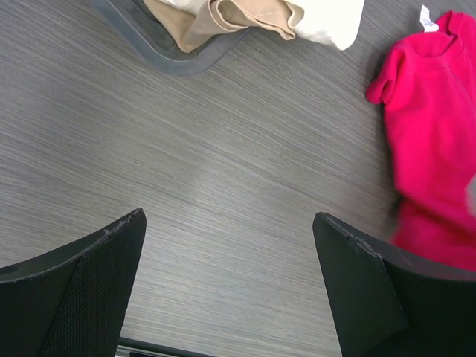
If the end effector travels 120 millimetres straight along where it's pointed, does it stop short of the bright crimson red cloth t-shirt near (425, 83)? -> yes
left or right of the jaws: the bright crimson red cloth t-shirt -> right
